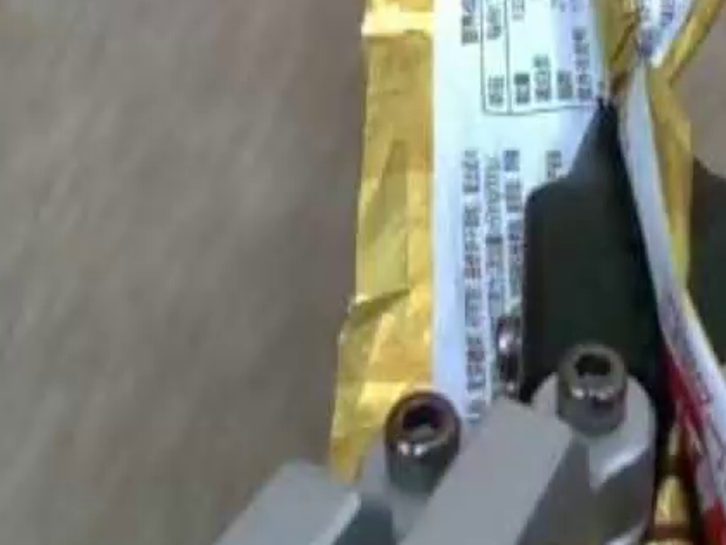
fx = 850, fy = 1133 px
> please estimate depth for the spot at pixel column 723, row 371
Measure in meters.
About 0.093 meters
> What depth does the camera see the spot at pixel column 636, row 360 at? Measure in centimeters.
About 10.0 centimeters
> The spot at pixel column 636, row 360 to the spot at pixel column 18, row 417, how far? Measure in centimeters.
About 18.4 centimeters
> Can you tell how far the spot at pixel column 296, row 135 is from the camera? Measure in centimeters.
About 27.7 centimeters
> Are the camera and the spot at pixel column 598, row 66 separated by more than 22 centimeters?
Nope
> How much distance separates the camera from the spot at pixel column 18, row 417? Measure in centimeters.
About 24.0 centimeters
